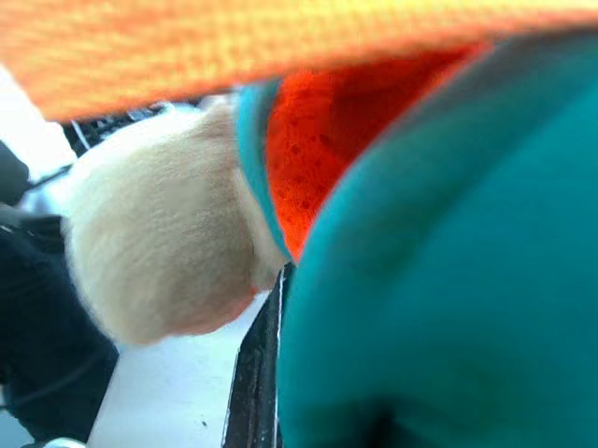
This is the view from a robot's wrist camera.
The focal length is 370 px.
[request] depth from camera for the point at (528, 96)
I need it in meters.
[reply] roughly 0.051 meters
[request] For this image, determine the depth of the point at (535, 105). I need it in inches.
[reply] roughly 2.0 inches
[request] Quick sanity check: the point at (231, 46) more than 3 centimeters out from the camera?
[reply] yes
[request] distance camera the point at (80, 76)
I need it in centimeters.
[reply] roughly 6.4 centimeters
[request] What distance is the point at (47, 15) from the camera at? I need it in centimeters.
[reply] roughly 6.2 centimeters
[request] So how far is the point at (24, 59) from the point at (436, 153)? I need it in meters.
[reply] roughly 0.073 meters
